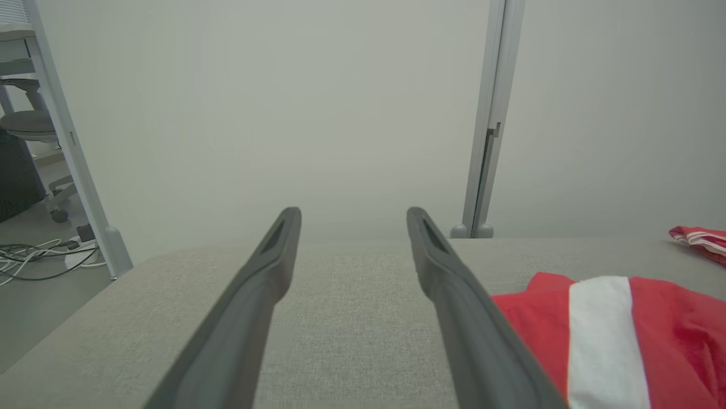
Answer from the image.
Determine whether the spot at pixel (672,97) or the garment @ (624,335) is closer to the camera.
the garment @ (624,335)

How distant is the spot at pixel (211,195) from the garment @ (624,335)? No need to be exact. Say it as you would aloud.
seventy-eight centimetres

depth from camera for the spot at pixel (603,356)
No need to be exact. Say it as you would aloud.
sixteen centimetres

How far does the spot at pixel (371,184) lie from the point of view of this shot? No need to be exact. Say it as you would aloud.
sixty-nine centimetres

